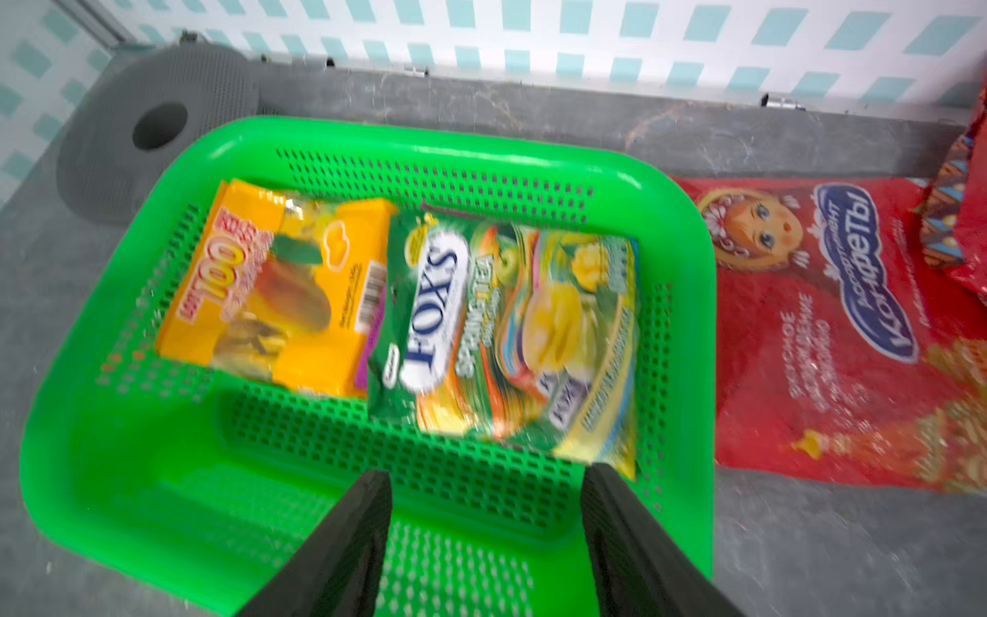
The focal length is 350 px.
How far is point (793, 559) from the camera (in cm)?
22.0
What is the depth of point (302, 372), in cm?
22.6
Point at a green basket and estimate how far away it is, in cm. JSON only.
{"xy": [186, 470], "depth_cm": 24.5}
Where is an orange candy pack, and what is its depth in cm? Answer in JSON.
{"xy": [272, 313], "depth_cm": 24.8}
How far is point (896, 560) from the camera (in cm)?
21.5
